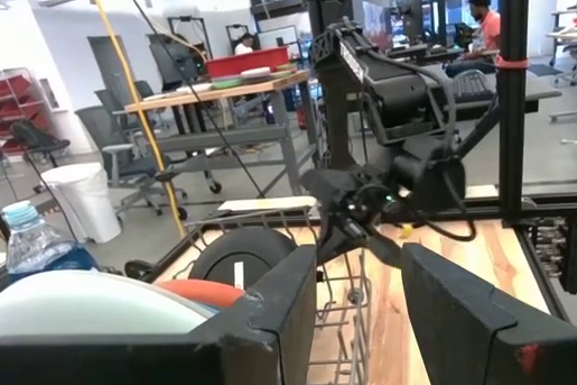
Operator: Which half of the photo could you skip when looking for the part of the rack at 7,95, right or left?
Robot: right
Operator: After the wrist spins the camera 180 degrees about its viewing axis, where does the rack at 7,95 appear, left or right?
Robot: right
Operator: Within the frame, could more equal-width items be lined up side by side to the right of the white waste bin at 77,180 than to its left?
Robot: yes
